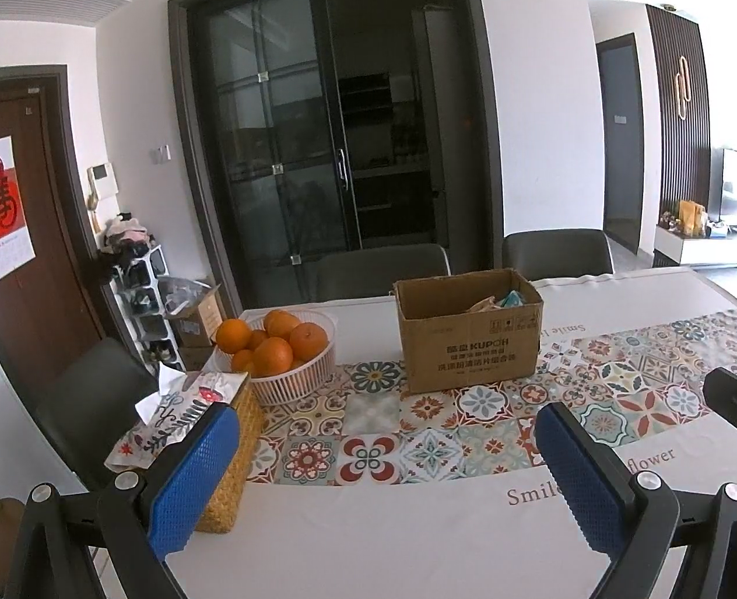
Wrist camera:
- the point at 666,298 distance to camera: 71.7 centimetres
- distance the point at 399,515 to the point at 146,211: 205.9 centimetres
- further back: the point at 484,420 or the point at 146,211: the point at 146,211
- distance the point at 392,256 to the point at 173,160: 144.2 centimetres
- camera-to-point at 225,423 distance: 10.5 centimetres
- depth reading for the point at 392,256: 97.1 centimetres
